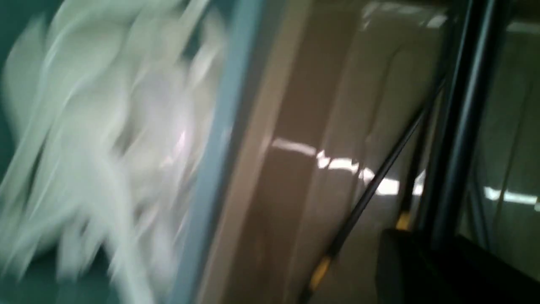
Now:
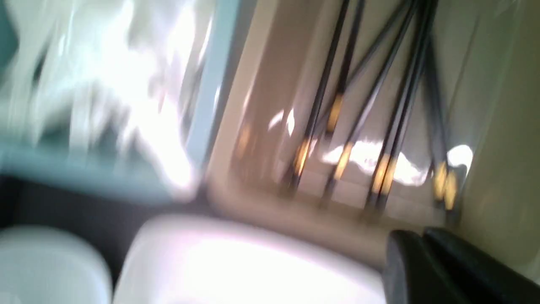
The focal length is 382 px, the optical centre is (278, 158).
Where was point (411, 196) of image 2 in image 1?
out of view
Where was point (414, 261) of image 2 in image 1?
on the gripper
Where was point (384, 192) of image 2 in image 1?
out of view
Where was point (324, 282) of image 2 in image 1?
out of view
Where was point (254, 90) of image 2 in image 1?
[233, 237]
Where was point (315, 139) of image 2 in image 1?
[326, 262]
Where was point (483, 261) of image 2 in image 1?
on the gripper
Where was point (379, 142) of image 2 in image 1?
hidden
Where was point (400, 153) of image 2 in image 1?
hidden
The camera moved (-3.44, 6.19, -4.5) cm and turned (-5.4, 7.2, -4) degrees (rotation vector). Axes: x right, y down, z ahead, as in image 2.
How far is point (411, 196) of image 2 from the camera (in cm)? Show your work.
Same point in image 1: out of view, so can't triangulate
Depth ≈ 30.3 cm
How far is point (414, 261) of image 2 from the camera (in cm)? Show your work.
Same point in image 1: it moves with the camera, so can't triangulate
Depth ≈ 9.2 cm
